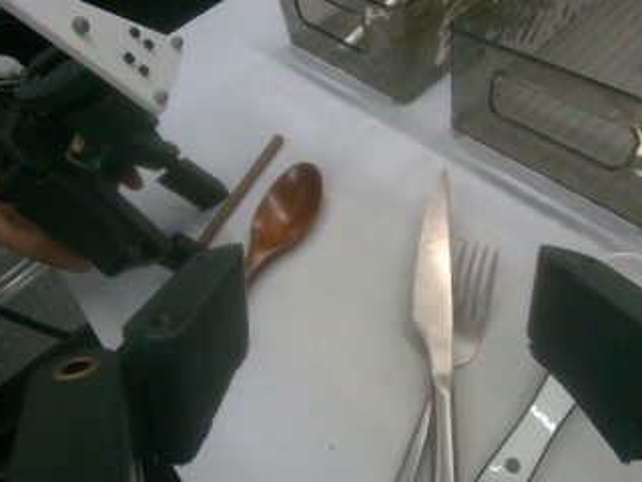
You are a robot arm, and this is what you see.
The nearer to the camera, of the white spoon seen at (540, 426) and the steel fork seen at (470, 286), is the white spoon.
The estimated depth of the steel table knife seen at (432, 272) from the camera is 228 mm.
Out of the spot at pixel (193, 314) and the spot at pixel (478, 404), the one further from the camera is the spot at pixel (478, 404).
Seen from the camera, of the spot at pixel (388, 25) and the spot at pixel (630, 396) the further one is the spot at pixel (388, 25).
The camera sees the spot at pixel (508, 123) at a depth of 255 mm.
